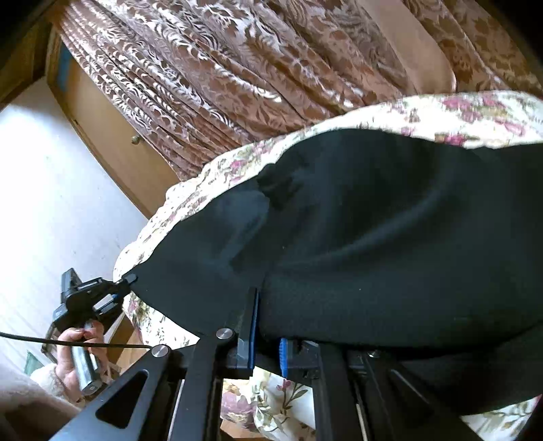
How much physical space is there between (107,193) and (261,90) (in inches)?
63.94

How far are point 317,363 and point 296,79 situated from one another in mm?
595

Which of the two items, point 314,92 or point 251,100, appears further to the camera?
point 251,100

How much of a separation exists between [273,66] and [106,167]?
1678 millimetres

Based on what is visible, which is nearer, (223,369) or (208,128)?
(223,369)

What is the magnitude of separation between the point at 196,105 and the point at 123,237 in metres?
1.406

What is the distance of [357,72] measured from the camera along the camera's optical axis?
1.143 ft

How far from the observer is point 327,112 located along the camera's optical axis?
49.6 cm

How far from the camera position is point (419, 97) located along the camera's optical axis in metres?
0.285

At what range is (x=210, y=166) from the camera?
0.788 m

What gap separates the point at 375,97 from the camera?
1.285 feet

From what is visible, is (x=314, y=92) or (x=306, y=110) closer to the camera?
(x=314, y=92)

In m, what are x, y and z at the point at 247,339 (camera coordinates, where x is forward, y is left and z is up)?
(0.075, 0.008, -0.040)

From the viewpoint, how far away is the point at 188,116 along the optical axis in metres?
0.631

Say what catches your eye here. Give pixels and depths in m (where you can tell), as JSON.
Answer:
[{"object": "wooden door", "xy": [112, 136], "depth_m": 0.976}, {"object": "white wall", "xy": [44, 204]}, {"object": "thin black cable", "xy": [68, 343]}, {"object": "pale sleeve", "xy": [44, 380]}, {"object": "black pants", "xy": [373, 237]}]

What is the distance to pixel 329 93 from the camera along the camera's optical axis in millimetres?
441

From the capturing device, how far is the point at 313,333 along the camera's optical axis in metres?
0.081

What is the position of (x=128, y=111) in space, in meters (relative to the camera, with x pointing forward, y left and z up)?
(0.658, 0.626, 0.565)
